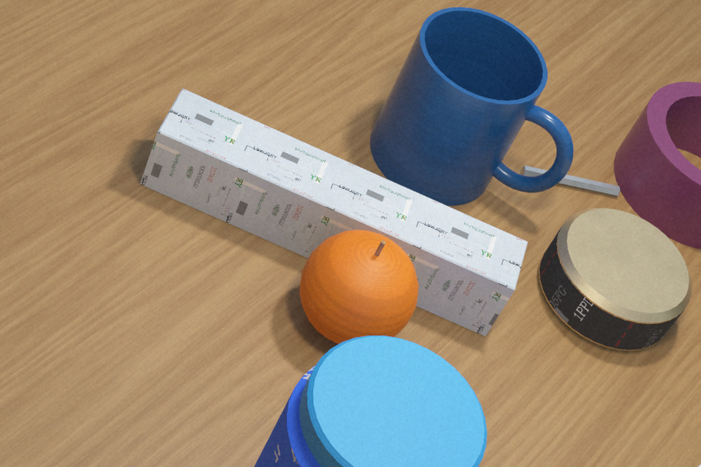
How far is the can at (615, 279) away from the mug at (460, 125)? Reply in plain English.
=> Around 124 mm.
Could you estimate how far the can at (615, 279) is from the camera? Reply in plain English.
=> About 889 mm from the camera.
From where this photo was taken, how far away is the box at (328, 203)? Reply in plain English.
=> The depth is 842 mm.
Could you estimate how far the mug at (460, 125) is from the camera? Reply in plain English.
=> Estimated at 885 mm.
How long would a straight line from pixel (343, 149) to the box at (328, 203) be? Reply in plain English.
=> ~103 mm
I want to know how far pixel (648, 171) is from pixel (672, 326). Reply in plain English.
=> approx 102 mm
How far from the camera would you say pixel (485, 444) is? Reply in plain English.
=> About 667 mm.
